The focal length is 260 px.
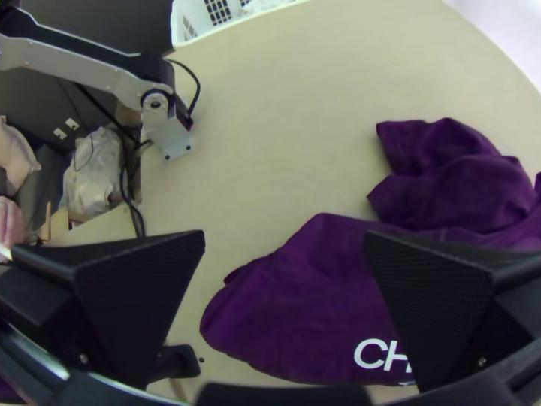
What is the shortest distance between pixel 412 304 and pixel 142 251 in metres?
0.083

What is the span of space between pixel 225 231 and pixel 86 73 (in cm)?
27.5

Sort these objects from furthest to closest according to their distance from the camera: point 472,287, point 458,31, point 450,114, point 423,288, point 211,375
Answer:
point 458,31
point 450,114
point 211,375
point 423,288
point 472,287

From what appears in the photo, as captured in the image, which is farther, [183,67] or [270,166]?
[183,67]

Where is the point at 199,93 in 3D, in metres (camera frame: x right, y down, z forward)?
(-0.132, -0.194, 0.426)

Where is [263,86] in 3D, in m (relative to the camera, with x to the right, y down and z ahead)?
(-0.013, -0.191, 0.393)

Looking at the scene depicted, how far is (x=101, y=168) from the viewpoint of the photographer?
1425mm

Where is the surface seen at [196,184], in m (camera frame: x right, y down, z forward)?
(-0.106, -0.025, 0.359)

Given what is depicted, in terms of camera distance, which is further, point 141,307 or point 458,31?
point 458,31

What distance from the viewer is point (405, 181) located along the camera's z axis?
25.5cm

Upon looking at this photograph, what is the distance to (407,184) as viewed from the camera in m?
0.251

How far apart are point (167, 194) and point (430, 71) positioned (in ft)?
1.544

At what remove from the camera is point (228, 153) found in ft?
1.193

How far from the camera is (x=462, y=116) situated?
0.292m

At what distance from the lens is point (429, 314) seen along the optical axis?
0.059 m

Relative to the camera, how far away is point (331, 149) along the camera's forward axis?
0.327 m

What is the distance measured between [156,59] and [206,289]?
30.7 cm

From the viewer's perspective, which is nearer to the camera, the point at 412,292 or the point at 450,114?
the point at 412,292

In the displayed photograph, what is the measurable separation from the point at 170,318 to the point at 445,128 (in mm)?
317

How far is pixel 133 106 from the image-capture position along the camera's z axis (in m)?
0.293

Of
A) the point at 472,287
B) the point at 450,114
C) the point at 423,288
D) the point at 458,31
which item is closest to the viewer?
the point at 472,287

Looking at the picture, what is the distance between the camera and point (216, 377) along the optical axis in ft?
0.864

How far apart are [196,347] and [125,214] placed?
23.1cm
